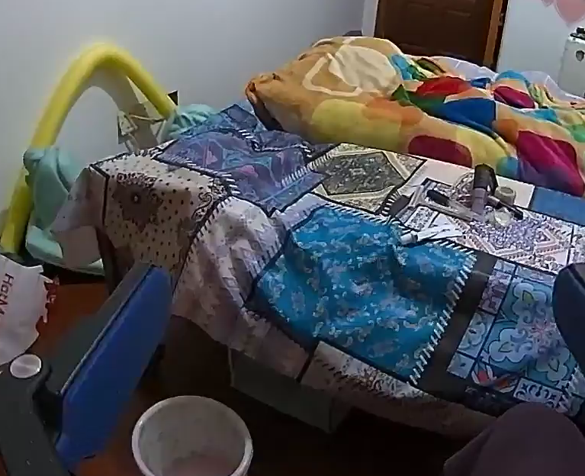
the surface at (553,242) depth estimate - 65.3 centimetres
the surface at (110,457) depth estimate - 81.1 centimetres
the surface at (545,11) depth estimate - 201.5 centimetres
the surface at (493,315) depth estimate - 58.0 centimetres
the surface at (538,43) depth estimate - 211.7 centimetres
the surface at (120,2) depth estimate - 129.1 centimetres
